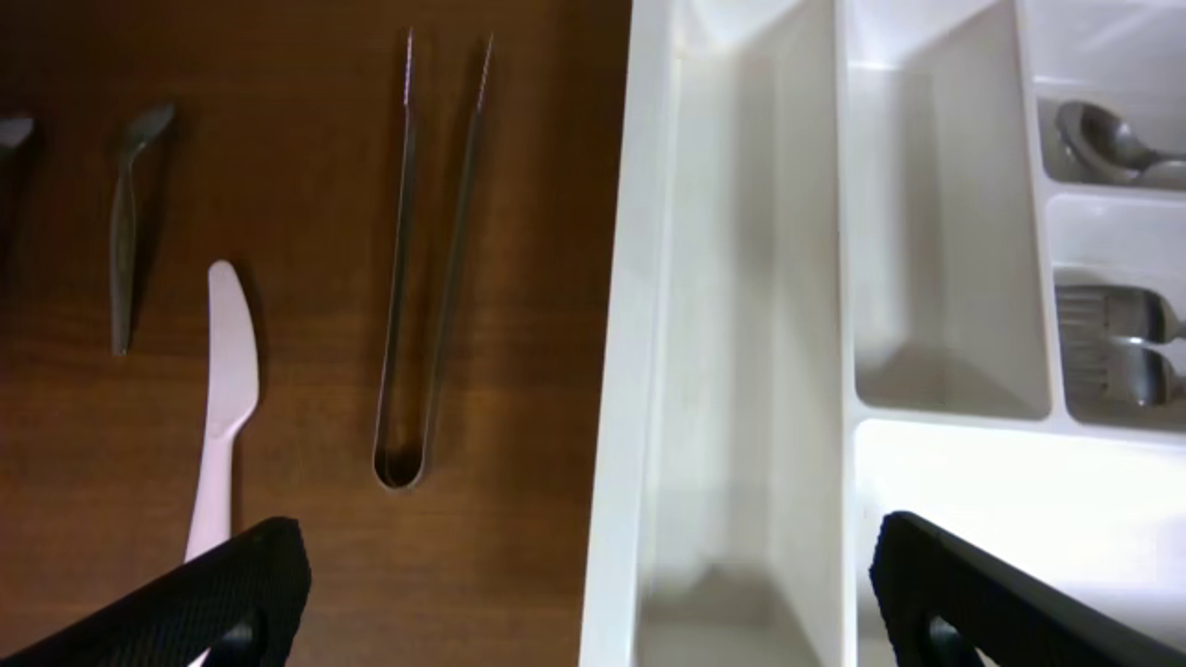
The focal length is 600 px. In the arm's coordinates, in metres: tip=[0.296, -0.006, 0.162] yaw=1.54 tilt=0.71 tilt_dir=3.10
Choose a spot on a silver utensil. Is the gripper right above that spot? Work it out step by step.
Silver utensil: pixel (151, 123)
Spot straight below the gripper: (586, 517)
Gap right in the picture ≈ -0.222 m
Gap up in the picture ≈ 0.184 m
Picture right, in the arm's axes = (cos(yaw), sin(yaw)) = (cos(1.54), sin(1.54)) = (0.031, 1.000)
Picture up, in the arm's axes = (-sin(yaw), cos(yaw)) = (-1.000, 0.031)
Move = gap right × picture right + gap up × picture up = -0.222 × (0.031, 1.000) + 0.184 × (-1.000, 0.031) = (-0.191, -0.216) m
Target = tip + move = (0.296, -0.006) + (-0.191, -0.216) = (0.105, -0.222) m
Distance to move = √((-0.191)² + (-0.216)²) = 0.288 m
Lined up (within 0.02 m)? 0.288 ≥ 0.02, so no
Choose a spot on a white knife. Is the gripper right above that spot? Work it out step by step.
White knife: pixel (232, 397)
Spot straight below the gripper: (586, 517)
Gap right in the picture ≈ -0.159 m
Gap up in the picture ≈ 0.047 m
Picture right, in the arm's axes = (cos(yaw), sin(yaw)) = (cos(1.54), sin(1.54)) = (0.031, 1.000)
Picture up, in the arm's axes = (-sin(yaw), cos(yaw)) = (-1.000, 0.031)
Move = gap right × picture right + gap up × picture up = -0.159 × (0.031, 1.000) + 0.047 × (-1.000, 0.031) = (-0.052, -0.158) m
Target = tip + move = (0.296, -0.006) + (-0.052, -0.158) = (0.244, -0.164) m
Distance to move = √((-0.052)² + (-0.158)²) = 0.166 m
Lined up (within 0.02 m)? 0.166 ≥ 0.02, so no
